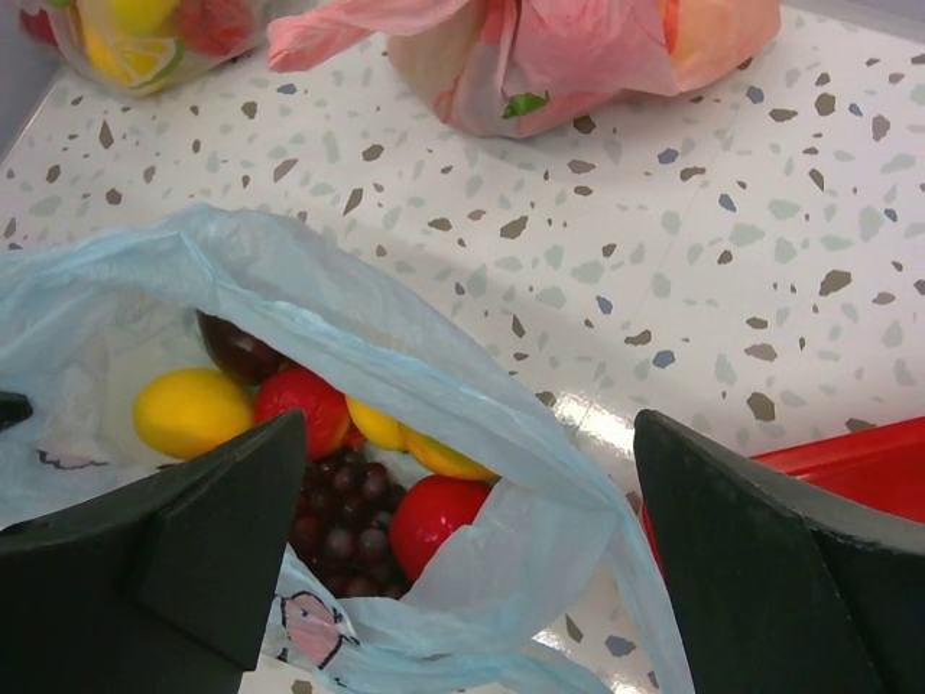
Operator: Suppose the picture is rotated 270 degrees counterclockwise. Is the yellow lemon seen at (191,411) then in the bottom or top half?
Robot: Top.
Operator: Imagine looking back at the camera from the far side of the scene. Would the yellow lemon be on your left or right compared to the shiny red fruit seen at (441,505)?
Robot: Right.
